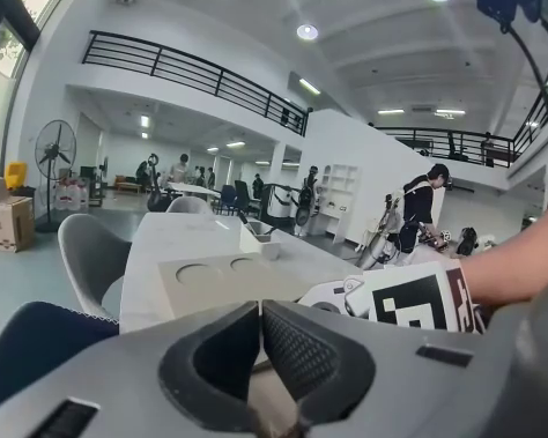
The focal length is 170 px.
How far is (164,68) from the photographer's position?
2441 millimetres

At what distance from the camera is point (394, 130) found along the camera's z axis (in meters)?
4.377

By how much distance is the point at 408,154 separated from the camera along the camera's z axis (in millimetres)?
3046

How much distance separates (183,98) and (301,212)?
11.482ft

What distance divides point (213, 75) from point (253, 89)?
109.6 centimetres

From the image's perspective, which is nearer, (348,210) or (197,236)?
(197,236)

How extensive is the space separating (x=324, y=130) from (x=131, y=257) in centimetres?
510.6

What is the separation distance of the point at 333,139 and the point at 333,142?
94 mm

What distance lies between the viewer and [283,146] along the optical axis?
4.596m

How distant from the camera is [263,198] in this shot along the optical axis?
431.4 centimetres

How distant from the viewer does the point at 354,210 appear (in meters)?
3.964

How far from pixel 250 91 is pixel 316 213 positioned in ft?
11.429

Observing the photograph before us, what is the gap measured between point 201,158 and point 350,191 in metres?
4.992

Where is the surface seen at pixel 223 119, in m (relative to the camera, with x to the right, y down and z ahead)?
(-1.082, -2.216, 3.419)

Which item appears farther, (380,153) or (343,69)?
(343,69)

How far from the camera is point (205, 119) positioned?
3891 mm

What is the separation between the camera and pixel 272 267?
0.385 m

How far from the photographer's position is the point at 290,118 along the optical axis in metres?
4.734

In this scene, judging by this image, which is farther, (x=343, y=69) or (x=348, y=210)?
(x=343, y=69)

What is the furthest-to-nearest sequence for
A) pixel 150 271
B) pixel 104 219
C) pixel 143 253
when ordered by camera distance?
1. pixel 104 219
2. pixel 143 253
3. pixel 150 271

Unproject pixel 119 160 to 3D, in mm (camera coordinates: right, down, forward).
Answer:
(-5102, -1954, 4321)

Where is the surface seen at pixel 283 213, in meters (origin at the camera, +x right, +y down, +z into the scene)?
(0.245, -0.142, 4.313)

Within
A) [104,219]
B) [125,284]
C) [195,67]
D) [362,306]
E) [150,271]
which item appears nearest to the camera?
[362,306]
